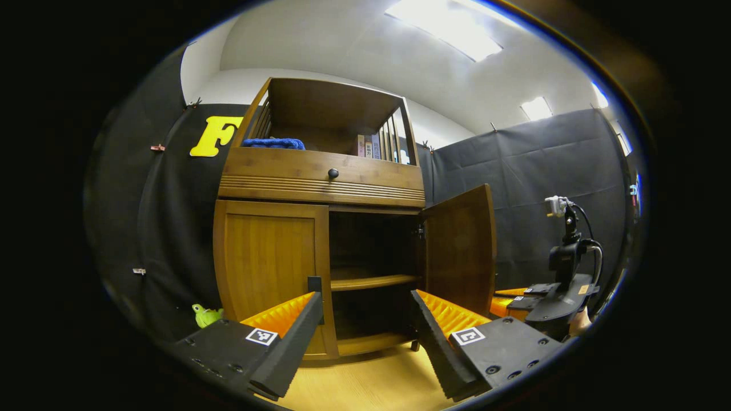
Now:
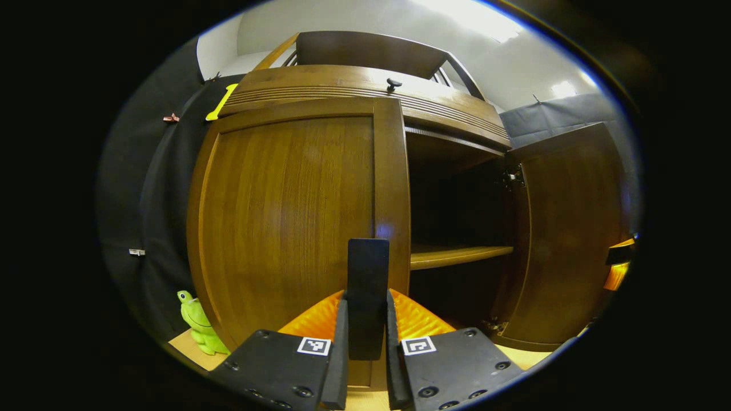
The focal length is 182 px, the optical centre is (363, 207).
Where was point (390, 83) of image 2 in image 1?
[331, 175]
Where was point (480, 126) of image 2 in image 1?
[398, 196]
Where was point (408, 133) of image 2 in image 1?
[340, 211]
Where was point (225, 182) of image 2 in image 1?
[238, 245]
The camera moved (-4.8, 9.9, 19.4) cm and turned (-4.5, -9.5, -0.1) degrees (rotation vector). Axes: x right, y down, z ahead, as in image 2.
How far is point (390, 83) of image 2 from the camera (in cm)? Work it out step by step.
Match in image 1: (331, 175)
Lens distortion: too large to triangulate
Estimated depth ~ 22.1 cm
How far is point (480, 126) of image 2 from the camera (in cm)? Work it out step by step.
Match in image 1: (398, 196)
Lens distortion: too large to triangulate
Estimated depth ~ 25.6 cm
